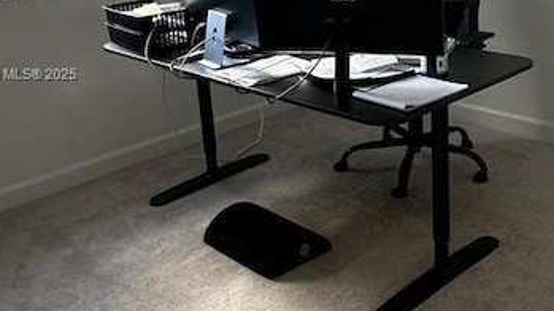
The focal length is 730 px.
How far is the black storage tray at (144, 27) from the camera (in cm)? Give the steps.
Edges: (104, 14), (197, 26)
True span ≈ 35.2 cm
Apparent span = √((197 - 104)² + (26 - 14)²) = 94 px
Depth = focal length × true span / apparent span = 730 × 35.2 / 94 = 273.4 cm
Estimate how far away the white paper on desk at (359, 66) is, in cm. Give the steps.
Edges: (309, 72), (409, 67)
True span ≈ 33.5 cm
Apparent span = √((409 - 309)² + (72 - 67)²) = 100 px
Depth = focal length × true span / apparent span = 730 × 33.5 / 100 = 244.6 cm
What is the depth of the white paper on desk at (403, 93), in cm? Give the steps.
Edges: (353, 93), (467, 87)
True span ≈ 34.5 cm
Apparent span = √((467 - 353)² + (93 - 87)²) = 114 px
Depth = focal length × true span / apparent span = 730 × 34.5 / 114 = 220.9 cm
